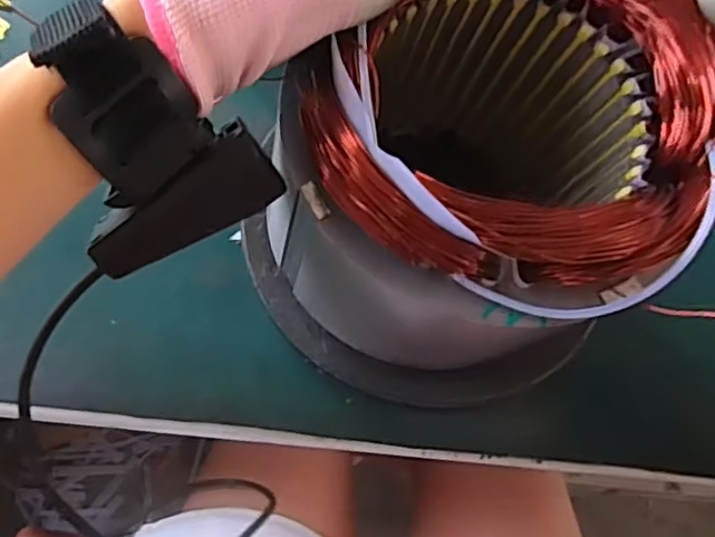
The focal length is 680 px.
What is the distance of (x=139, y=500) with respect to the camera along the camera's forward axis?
988 mm

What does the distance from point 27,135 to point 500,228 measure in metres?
0.140

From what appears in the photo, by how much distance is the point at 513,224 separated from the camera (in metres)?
0.217

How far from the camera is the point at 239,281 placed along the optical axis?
370mm

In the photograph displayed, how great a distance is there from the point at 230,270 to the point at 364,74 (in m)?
0.181

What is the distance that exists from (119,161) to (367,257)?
3.93 inches

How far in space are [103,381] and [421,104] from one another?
0.222m

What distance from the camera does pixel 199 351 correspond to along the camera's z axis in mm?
359

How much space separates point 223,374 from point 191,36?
21.8 centimetres

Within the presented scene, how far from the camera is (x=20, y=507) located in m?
0.943

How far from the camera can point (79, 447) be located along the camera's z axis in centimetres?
98.3

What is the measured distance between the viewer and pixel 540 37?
0.973ft

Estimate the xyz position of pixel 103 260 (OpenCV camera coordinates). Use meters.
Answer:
(-0.089, -0.003, 0.226)

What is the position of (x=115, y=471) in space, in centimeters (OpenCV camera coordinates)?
(-36.7, 30.7, 99.1)

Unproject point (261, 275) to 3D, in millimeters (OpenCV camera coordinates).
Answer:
(-54, 3, 369)

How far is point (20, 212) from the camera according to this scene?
0.183m

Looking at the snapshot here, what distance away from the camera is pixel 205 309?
363 mm
